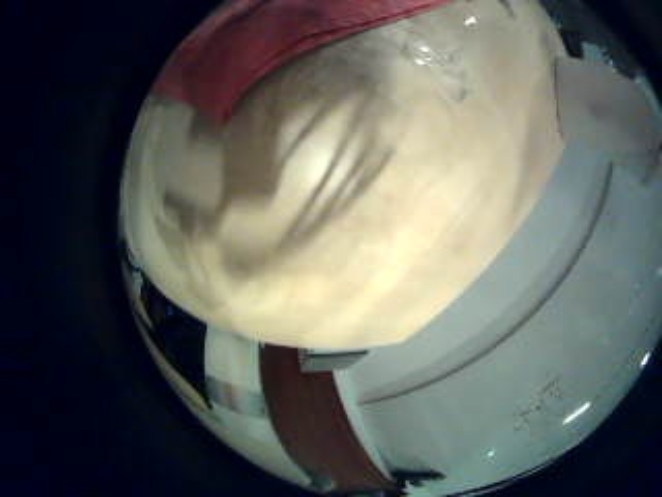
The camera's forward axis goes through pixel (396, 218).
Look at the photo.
- farther one between the surface at (276, 264) and the surface at (323, 326): The surface at (323, 326)
- farther one between the surface at (491, 311) and the surface at (344, 264): The surface at (491, 311)
- farther one between the surface at (487, 125) and the surface at (336, 156): The surface at (487, 125)
- the surface at (276, 264) → the surface at (491, 311) length: 75 cm
- the surface at (363, 100) depth value: 7 cm
